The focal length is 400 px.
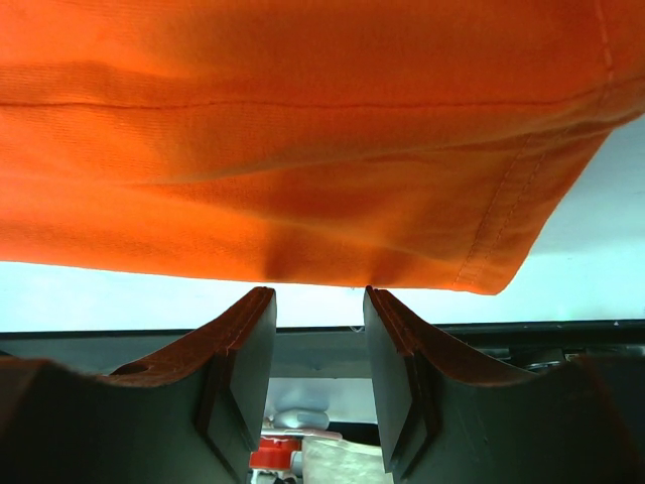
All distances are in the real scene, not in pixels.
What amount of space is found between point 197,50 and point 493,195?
0.079m

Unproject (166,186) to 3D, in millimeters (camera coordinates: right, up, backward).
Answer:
(-44, 16, -114)

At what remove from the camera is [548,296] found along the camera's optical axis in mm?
184

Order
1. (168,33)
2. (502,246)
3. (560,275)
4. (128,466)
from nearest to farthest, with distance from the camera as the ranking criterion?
(128,466)
(168,33)
(502,246)
(560,275)

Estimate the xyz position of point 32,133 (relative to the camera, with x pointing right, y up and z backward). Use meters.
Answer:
(-0.063, 0.024, -0.086)

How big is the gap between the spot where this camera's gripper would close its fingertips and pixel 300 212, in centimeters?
4.1

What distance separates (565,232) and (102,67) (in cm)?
14.4

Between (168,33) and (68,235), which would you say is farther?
(68,235)

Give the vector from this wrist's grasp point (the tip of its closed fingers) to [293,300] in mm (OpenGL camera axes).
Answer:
(-11, -13, -63)

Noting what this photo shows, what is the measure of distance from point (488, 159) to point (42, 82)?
0.325 feet

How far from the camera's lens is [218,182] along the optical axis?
0.111 m

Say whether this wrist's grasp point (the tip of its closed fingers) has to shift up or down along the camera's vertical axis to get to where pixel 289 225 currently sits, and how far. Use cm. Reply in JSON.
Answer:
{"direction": "up", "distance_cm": 2.4}

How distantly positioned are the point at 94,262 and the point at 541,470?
0.515 feet

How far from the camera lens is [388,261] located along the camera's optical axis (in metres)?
0.138

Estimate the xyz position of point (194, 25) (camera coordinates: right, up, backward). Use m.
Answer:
(-0.022, 0.037, -0.067)

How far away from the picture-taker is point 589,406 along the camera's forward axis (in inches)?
1.26

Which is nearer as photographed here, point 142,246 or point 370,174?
point 370,174

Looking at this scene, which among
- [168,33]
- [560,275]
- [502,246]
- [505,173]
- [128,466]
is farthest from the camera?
[560,275]

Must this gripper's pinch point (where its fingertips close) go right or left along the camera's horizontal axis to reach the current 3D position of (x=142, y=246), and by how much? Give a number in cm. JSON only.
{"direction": "left", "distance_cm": 6.2}

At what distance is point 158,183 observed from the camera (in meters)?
0.089

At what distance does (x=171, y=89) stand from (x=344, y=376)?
1.112 ft

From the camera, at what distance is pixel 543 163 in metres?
0.090

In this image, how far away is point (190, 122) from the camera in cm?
7.6

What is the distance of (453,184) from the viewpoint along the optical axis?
4.10 inches

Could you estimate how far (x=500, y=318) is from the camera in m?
0.212

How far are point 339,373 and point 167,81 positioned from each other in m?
0.325

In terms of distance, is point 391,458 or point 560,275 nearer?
point 391,458
